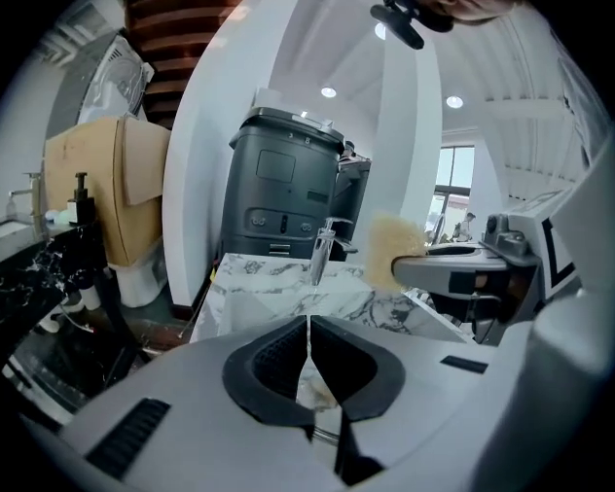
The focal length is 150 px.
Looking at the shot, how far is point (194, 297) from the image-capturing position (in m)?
0.622

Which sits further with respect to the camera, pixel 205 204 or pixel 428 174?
pixel 205 204

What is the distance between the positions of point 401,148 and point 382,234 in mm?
612

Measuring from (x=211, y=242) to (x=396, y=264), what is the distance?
41.98 inches

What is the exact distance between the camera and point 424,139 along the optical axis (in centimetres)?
43.1

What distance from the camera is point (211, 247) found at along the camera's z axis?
2.974 feet

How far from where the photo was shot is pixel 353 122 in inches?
119.80

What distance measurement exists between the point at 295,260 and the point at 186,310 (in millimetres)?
657

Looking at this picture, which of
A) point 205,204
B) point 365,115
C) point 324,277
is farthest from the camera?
point 365,115

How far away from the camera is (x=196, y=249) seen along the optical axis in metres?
0.646

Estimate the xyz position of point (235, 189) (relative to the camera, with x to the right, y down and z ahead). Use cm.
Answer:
(-32.7, -25.8, 60.1)

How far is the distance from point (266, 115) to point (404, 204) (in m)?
0.667

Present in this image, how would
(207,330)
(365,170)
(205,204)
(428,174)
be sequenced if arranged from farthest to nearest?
(365,170), (205,204), (428,174), (207,330)

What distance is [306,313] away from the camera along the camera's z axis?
0.349 meters

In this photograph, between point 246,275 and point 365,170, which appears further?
point 365,170

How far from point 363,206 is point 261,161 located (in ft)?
1.720

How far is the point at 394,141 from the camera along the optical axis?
1.694 ft

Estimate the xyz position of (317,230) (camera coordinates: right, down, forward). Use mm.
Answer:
(53, -79, 763)

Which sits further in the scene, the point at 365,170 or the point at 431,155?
the point at 365,170

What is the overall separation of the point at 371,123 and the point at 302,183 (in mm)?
4283

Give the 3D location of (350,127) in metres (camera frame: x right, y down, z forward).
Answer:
(1.112, -3.030, 3.090)

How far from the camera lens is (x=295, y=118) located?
50.9 centimetres

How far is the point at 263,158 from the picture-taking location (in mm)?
564
